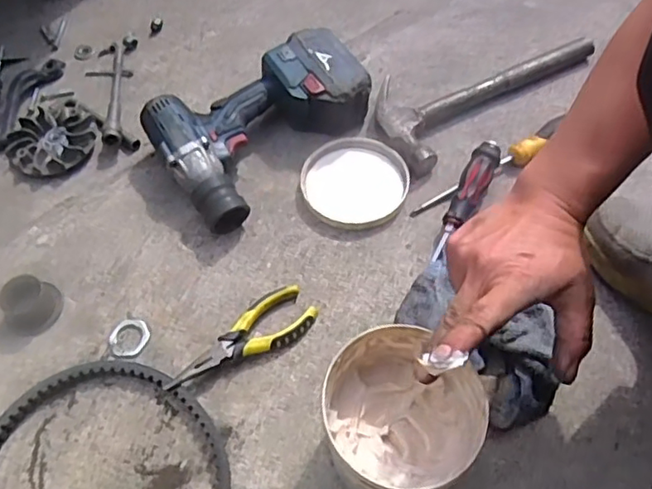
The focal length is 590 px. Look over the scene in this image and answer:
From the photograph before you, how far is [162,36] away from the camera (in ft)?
2.68

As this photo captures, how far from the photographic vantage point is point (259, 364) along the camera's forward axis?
0.58 m

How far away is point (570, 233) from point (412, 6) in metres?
0.54

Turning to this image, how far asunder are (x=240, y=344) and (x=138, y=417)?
4.47 inches

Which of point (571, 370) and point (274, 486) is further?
point (274, 486)

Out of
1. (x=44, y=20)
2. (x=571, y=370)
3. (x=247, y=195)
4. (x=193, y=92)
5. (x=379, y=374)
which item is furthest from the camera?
(x=44, y=20)

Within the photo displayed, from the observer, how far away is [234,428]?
54.9 cm

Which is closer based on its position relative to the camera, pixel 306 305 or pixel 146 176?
pixel 306 305

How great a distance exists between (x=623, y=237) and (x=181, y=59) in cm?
58.8

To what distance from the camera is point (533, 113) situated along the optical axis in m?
0.73

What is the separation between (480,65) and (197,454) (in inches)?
22.85

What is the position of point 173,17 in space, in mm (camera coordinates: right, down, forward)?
(-221, -328, 831)

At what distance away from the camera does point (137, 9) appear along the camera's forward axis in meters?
0.85

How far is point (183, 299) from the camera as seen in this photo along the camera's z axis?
2.030 ft

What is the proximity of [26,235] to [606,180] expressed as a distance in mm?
585

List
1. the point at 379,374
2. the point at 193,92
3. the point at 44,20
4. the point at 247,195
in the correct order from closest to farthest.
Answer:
the point at 379,374, the point at 247,195, the point at 193,92, the point at 44,20

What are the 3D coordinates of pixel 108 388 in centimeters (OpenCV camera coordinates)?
(-20.9, 13.7, 57.1)

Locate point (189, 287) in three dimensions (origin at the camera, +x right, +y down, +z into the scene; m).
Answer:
(-0.145, 0.044, 0.625)

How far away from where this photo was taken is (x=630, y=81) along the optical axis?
396 millimetres

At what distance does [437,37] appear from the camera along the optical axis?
2.595 feet

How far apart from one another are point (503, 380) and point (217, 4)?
0.64m

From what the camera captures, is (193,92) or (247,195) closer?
(247,195)

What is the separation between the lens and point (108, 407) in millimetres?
562
